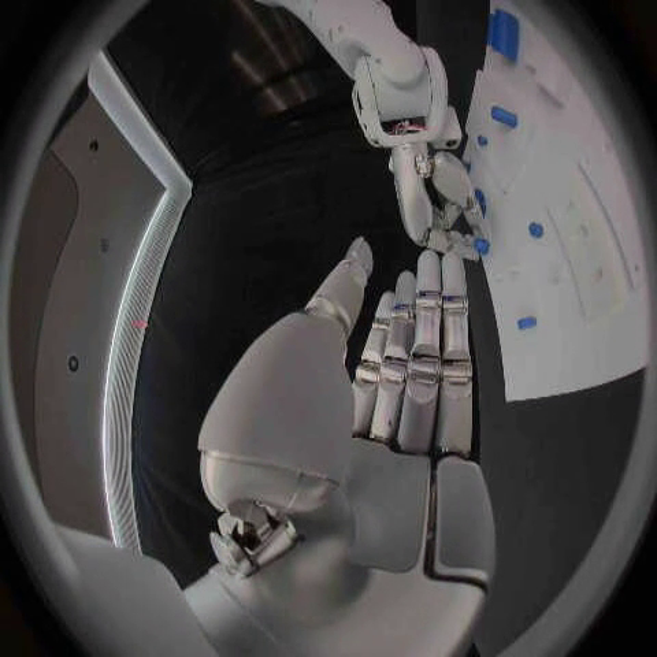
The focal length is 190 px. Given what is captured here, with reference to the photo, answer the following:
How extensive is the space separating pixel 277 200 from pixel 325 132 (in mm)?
675

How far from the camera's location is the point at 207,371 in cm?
75.0

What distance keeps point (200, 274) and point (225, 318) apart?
0.36 m

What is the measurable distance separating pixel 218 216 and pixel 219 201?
5.78 inches

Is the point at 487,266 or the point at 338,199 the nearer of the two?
the point at 487,266

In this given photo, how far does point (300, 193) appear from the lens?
3.089 ft

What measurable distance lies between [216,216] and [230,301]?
624mm

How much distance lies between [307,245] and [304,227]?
9.8 centimetres

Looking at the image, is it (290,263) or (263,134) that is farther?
(263,134)

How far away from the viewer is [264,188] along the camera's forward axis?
3.367ft

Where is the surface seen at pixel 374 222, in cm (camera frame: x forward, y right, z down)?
(80.0, 20.1, -39.7)

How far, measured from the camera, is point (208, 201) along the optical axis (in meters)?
1.13

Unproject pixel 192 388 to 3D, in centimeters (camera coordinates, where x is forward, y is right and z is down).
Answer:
(73.8, -66.5, 22.5)

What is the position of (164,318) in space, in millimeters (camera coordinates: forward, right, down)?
(888, -1028, -56)

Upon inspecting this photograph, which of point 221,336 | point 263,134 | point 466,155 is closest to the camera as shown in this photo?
point 466,155

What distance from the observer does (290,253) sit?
0.83m

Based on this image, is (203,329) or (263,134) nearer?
(203,329)

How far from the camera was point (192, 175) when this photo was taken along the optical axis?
1.16m

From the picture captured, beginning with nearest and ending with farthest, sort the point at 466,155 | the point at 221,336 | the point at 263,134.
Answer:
the point at 466,155, the point at 221,336, the point at 263,134

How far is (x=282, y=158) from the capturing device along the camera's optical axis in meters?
1.10

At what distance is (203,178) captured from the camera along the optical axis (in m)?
1.23

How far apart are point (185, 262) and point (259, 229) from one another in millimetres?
582

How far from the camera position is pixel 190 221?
111.5cm
